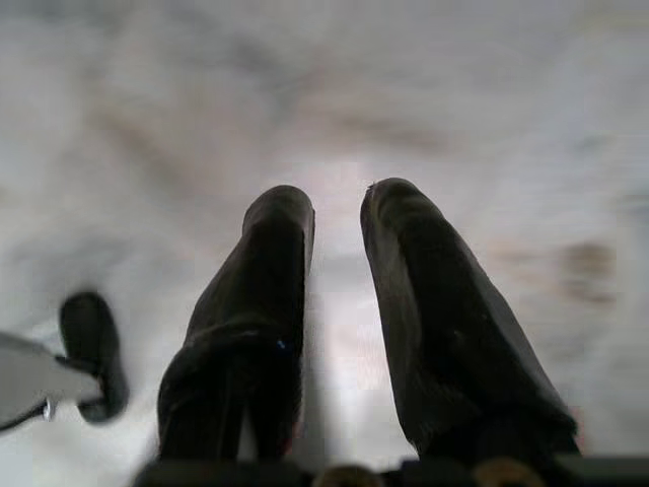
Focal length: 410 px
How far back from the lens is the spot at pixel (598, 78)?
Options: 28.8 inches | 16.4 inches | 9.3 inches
28.8 inches
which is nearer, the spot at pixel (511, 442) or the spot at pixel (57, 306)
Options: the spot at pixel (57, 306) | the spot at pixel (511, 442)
the spot at pixel (511, 442)
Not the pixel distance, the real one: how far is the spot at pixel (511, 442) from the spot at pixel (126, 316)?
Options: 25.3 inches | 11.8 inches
25.3 inches
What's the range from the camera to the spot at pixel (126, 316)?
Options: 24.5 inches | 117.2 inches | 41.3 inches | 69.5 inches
24.5 inches
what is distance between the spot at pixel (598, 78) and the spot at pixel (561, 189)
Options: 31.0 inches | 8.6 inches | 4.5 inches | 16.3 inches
8.6 inches
